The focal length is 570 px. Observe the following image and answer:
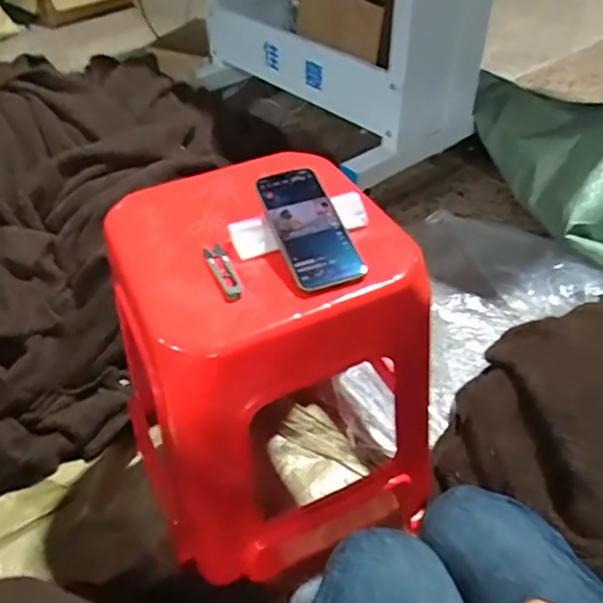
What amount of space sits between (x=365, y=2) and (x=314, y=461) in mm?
1371

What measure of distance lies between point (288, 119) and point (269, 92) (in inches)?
5.25

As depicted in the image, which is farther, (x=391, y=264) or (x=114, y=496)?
(x=114, y=496)

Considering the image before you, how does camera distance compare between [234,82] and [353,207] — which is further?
[234,82]

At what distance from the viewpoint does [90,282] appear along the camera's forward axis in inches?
41.30

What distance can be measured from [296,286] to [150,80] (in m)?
0.986

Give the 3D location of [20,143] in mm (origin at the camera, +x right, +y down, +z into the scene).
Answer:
(-554, -312, 1127)

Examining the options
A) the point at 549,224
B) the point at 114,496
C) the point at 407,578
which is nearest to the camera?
the point at 407,578

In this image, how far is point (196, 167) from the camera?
3.878 feet

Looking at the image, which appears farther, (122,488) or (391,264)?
(122,488)

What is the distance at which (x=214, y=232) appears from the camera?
2.150 ft

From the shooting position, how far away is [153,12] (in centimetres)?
222.9

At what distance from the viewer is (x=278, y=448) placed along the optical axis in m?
1.003

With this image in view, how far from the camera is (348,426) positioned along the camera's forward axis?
104.7cm

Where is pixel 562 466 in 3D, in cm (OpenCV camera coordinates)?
(33.9, 21.4, 74.1)

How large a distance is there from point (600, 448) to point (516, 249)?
2.531 feet

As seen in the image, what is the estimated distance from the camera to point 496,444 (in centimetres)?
81.6

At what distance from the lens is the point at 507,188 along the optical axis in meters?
1.560

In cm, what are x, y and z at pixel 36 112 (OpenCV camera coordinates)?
(-53.6, -38.1, 115.5)

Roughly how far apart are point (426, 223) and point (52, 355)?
989 mm

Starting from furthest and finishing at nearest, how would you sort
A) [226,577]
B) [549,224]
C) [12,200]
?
[549,224] > [12,200] > [226,577]

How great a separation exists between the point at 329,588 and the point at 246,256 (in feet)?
1.095

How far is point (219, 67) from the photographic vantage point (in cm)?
202.3
